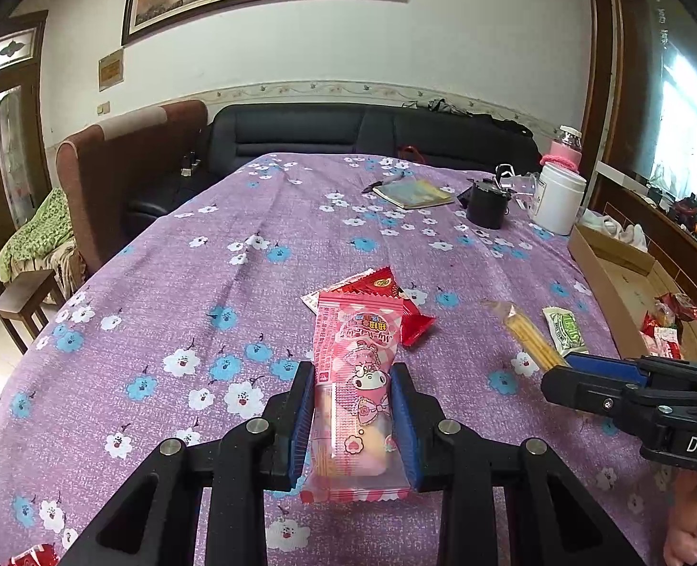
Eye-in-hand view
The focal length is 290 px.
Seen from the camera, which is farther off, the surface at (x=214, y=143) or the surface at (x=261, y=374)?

I'd go with the surface at (x=214, y=143).

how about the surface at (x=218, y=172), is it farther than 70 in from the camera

no

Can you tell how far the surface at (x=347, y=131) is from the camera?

About 50.9 in.

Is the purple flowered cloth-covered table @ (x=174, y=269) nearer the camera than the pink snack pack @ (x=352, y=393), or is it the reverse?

It looks like the pink snack pack is nearer.

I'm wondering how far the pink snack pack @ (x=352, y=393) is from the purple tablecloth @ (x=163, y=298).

Close to 7.8 in.

